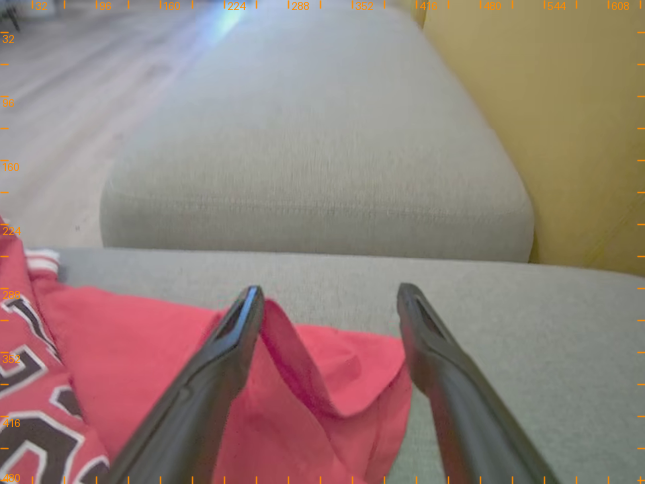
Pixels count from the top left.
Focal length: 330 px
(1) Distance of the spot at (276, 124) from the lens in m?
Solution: 0.456 metres, roughly.
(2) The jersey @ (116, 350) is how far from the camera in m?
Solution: About 0.182 metres.
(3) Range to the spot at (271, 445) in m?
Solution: I'd estimate 0.125 metres.
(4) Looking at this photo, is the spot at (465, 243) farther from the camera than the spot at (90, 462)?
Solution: Yes.
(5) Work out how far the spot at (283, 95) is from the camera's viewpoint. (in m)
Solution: It's about 0.524 metres away.
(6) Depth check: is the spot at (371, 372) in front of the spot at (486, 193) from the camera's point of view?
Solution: Yes.
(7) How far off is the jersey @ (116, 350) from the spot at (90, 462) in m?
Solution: 0.065 metres or so.
